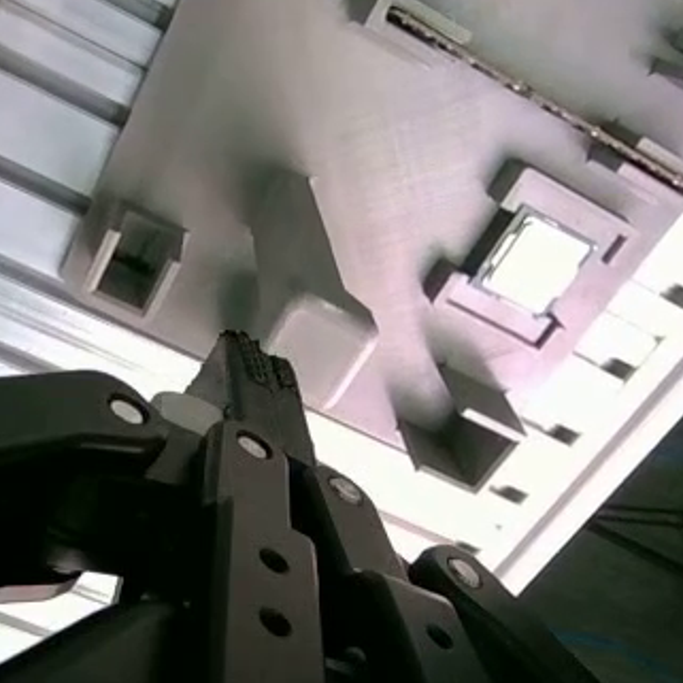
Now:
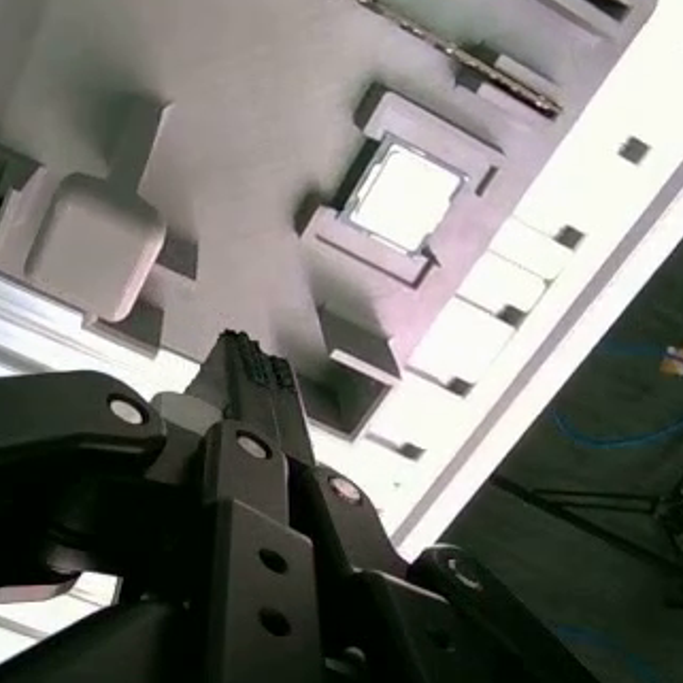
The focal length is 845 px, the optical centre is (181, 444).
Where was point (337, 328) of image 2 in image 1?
[462, 385]
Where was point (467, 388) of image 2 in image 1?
[572, 437]
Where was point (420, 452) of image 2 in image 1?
[522, 496]
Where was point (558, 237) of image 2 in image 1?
[668, 295]
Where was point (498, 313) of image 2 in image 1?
[606, 366]
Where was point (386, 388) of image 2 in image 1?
[512, 444]
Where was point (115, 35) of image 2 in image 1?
[267, 112]
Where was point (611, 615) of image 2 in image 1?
[637, 626]
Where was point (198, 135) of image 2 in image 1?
[338, 204]
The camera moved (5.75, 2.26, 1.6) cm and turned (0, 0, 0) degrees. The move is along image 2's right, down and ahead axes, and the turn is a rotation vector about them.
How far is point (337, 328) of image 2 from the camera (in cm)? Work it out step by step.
Same point in image 1: (462, 385)
Lens distortion: small
Without the rotation = (462, 385) rotated by (0, 0, 0) degrees = (462, 385)
Shift in x = 462 - 337 = 125 px
Pixels from centre = 462 - 181 = 281 px
Depth = (focal length * move right - pixels from centre * move ahead) / shift = (845 * 5.75 - 281 * 1.6) / 125 = (4858.75 - 449.6) / 125 = 4409.15 / 125 = 35.3 cm
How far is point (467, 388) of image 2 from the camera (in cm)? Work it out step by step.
Same point in image 1: (572, 437)
Lens distortion: small
Without the rotation = (572, 437) rotated by (0, 0, 0) degrees = (572, 437)
Shift in x = 572 - 467 = 105 px
Pixels from centre = 572 - 181 = 391 px
Depth = (focal length * move right - pixels from centre * move ahead) / shift = (845 * 5.75 - 391 * 1.6) / 105 = (4858.75 - 625.6) / 105 = 4233.15 / 105 = 40.3 cm
